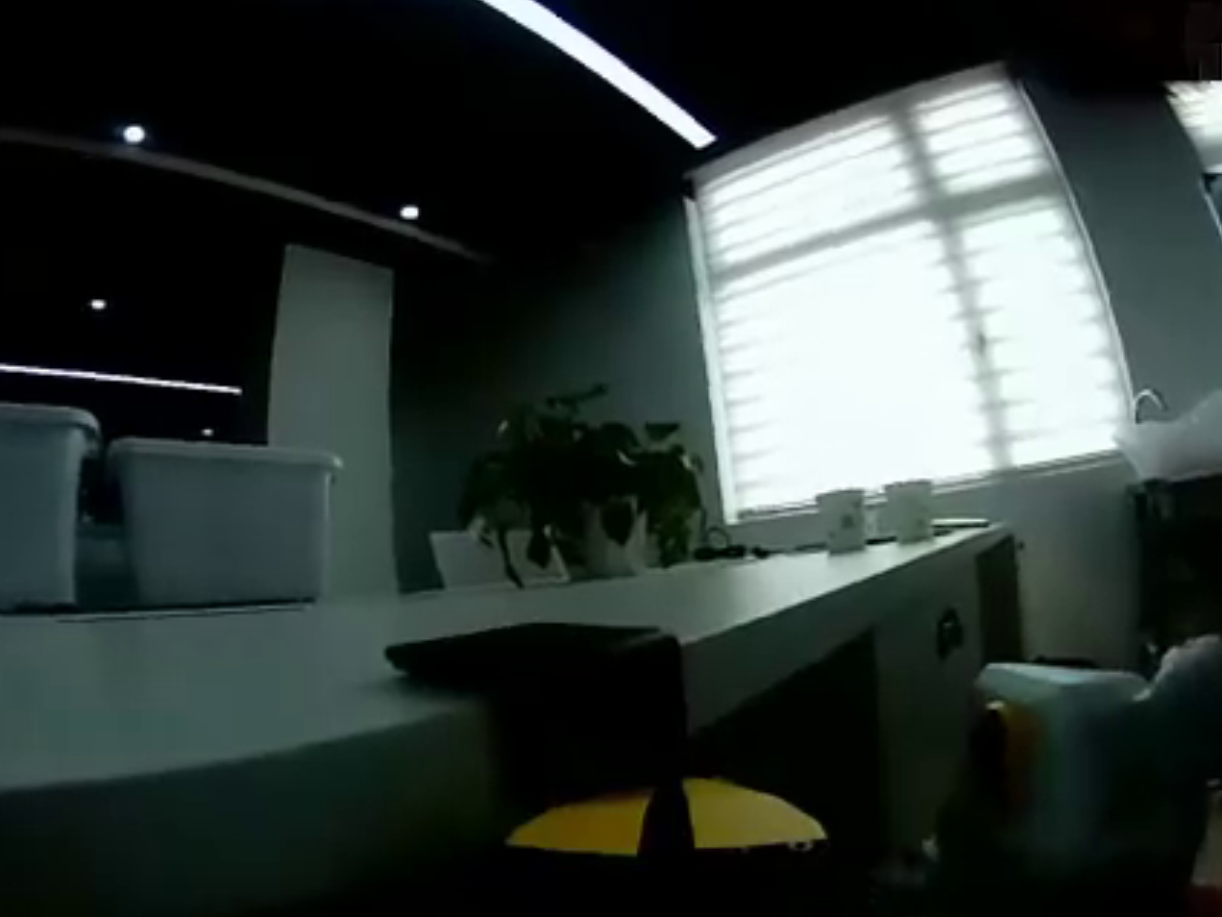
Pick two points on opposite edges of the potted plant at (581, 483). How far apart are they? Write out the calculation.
Real size ~ 40.3 cm
Endpoints: (463, 493), (698, 474)
Apparent size = sqrt((698 - 463)**2 + (493 - 474)**2) = 236 px
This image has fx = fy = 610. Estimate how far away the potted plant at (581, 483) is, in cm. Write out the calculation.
Distance = focal length * real size / apparent size = 610 * 40.3 / 236 = 104.2 cm
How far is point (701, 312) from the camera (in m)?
2.828
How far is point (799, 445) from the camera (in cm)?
253.4
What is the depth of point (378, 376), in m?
3.142
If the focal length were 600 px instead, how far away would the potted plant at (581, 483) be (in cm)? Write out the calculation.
Distance = focal length * real size / apparent size = 600 * 40.3 / 236 = 102.5 cm
